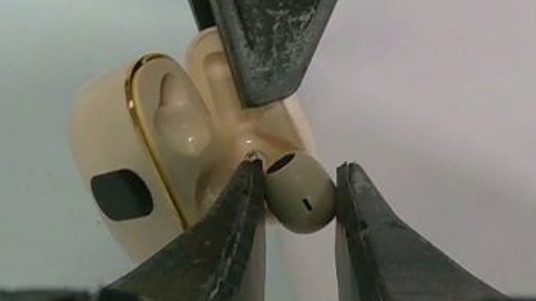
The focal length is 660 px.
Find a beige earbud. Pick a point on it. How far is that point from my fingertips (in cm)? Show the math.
Where the fingertips would meet: at (302, 175), depth ≈ 14.9 cm
Beige earbud: at (304, 197), depth ≈ 14.4 cm
Ahead = object depth - fingertip depth = 14.4 - 14.9 = -0.5 cm
Right of the fingertips ≈ 0.0 cm
Down from the fingertips ≈ 0.4 cm
Total distance = sqrt(ahead^2 + right^2 + down^2) = sqrt((-0.5)^2 + 0.0^2 + 0.4^2) = 0.6 cm
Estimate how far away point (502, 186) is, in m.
0.641
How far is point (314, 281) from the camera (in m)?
0.733
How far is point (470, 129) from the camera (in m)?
0.652
